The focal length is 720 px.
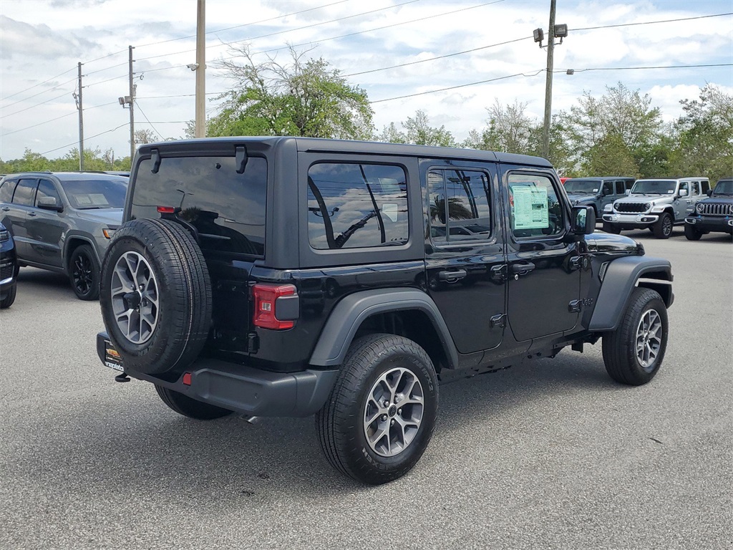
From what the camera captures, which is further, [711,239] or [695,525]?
[711,239]

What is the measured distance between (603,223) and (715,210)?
3.44 meters

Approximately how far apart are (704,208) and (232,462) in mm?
20709

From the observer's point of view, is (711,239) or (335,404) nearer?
(335,404)

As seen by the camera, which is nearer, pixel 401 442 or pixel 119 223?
pixel 401 442

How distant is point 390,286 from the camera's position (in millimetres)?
3986

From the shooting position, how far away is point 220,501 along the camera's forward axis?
3717mm

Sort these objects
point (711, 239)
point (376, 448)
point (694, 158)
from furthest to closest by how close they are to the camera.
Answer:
point (694, 158)
point (711, 239)
point (376, 448)

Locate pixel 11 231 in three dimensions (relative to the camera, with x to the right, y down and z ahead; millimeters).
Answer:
(-5063, -618, 10289)

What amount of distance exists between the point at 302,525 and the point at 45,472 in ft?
5.26

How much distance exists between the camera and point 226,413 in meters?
5.02

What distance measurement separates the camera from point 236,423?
4926 mm

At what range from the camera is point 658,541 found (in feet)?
10.9

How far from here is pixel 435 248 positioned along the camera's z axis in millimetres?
4266

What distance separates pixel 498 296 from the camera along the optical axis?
15.2ft

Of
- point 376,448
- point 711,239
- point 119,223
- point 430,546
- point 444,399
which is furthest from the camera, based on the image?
point 711,239

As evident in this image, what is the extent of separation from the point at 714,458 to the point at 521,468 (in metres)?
1.19

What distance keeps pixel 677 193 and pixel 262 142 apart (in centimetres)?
2234

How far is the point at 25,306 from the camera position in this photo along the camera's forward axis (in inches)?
373

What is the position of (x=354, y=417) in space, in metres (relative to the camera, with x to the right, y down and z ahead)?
(-0.06, 0.73, 3.69)

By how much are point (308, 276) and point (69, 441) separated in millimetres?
2112

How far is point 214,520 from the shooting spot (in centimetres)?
350

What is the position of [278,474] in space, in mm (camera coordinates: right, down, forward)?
(-496, 1127, 4074)
